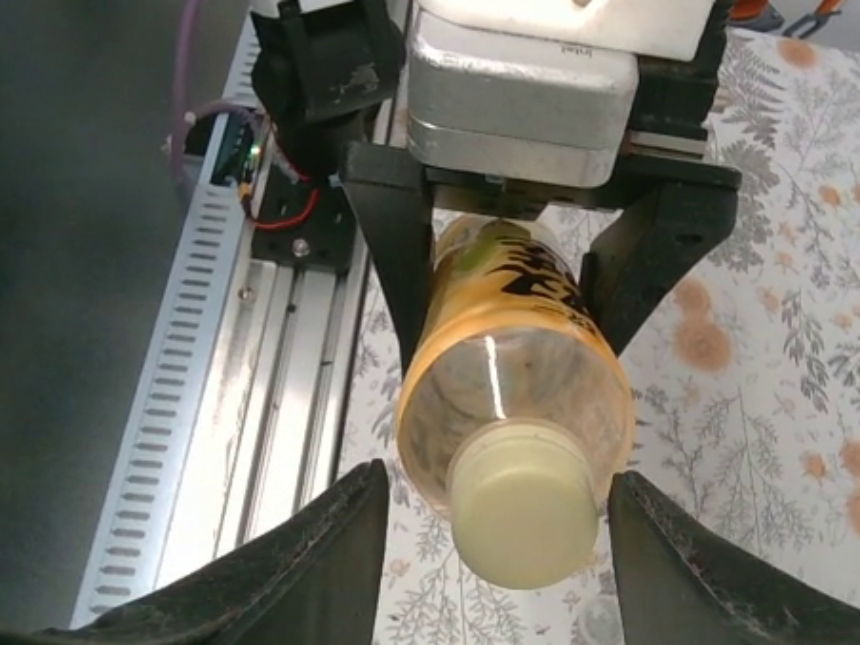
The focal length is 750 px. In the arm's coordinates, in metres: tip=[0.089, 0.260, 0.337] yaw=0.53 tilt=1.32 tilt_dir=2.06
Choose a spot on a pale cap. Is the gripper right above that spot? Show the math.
Pale cap: pixel (518, 507)
Going straight down, the gripper lands at: (497, 485)
Error right in the picture ≈ 0.004 m
Error up in the picture ≈ -0.005 m
Picture right, in the arm's axes = (cos(yaw), sin(yaw)) = (cos(0.53), sin(0.53)) = (0.863, 0.506)
Picture up, in the arm's axes = (-sin(yaw), cos(yaw)) = (-0.506, 0.863)
Move = error right * picture right + error up * picture up = 0.004 * (0.863, 0.506) + (-0.005) * (-0.506, 0.863) = (0.006, -0.002) m
Target = tip + move = (0.089, 0.260) + (0.006, -0.002) = (0.095, 0.258) m
Length of the move = sqrt(0.006^2 + (-0.002)^2) = 0.006 m
Lined up (within 0.02 m)? 0.006 < 0.02, so yes
